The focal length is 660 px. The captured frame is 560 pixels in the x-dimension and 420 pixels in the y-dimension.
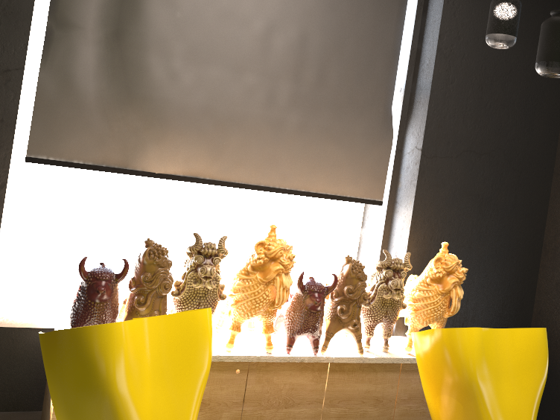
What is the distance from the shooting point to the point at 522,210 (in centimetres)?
446

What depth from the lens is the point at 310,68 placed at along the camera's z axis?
3.95m

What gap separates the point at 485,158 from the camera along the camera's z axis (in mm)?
4285

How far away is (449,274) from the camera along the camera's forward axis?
3700mm

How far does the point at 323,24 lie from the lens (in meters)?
3.94

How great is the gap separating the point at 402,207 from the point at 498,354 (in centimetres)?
128

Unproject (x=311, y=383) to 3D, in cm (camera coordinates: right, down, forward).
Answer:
(17, 90, 353)

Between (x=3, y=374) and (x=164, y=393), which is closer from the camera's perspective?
(x=164, y=393)

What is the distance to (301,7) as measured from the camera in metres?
3.87

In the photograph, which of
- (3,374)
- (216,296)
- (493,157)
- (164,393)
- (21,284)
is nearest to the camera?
(164,393)

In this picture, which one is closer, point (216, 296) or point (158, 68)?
point (216, 296)

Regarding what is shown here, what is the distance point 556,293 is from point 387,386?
150cm

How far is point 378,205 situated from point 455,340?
4.58 ft

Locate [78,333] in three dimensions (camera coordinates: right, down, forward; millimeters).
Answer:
(-670, 407, 2242)

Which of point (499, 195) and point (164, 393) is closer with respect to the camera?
point (164, 393)

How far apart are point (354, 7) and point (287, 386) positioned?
227 centimetres

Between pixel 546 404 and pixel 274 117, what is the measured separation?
2.61 m

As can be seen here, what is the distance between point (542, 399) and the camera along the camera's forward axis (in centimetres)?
449

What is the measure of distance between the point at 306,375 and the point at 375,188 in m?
1.32

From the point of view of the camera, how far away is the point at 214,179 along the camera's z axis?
381 centimetres

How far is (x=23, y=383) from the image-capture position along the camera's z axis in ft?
11.7

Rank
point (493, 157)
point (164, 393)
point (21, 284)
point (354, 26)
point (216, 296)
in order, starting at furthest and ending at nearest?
point (493, 157)
point (354, 26)
point (21, 284)
point (216, 296)
point (164, 393)

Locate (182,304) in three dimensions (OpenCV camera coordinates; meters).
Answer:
(-0.47, 0.45, 3.22)
